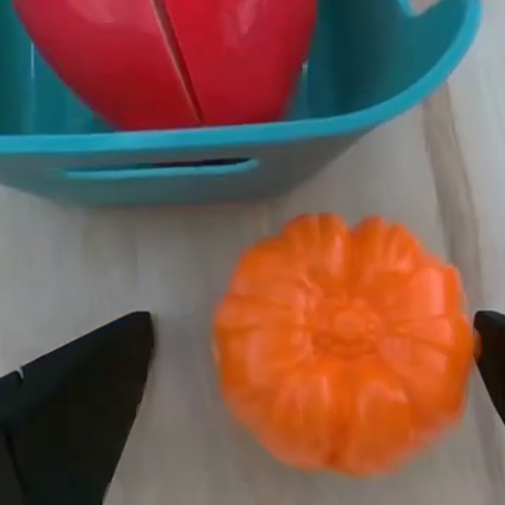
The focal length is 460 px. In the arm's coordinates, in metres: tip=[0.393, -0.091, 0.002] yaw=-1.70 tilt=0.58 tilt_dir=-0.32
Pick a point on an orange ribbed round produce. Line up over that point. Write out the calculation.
Orange ribbed round produce: pixel (344, 334)
Where the gripper would land: (316, 336)
Offset right in the image ≈ 0.001 m
Offset up in the image ≈ -0.001 m
Image right, in the arm's axes = (cos(yaw), sin(yaw)) = (cos(-1.70), sin(-1.70)) = (-0.129, -0.992)
Image up, in the arm's axes = (-sin(yaw), cos(yaw)) = (0.992, -0.129)
Move = offset right · image right + offset up · image up = 0.001 · (-0.129, -0.992) + (-0.001) · (0.992, -0.129) = (-0.001, -0.001) m
Goal = tip + move = (0.393, -0.091) + (-0.001, -0.001) = (0.392, -0.092) m
Length of the move = √((-0.001)² + (-0.001)²) = 0.001 m
Lined up before moving (within 0.02 m)? 0.001 < 0.02, so yes
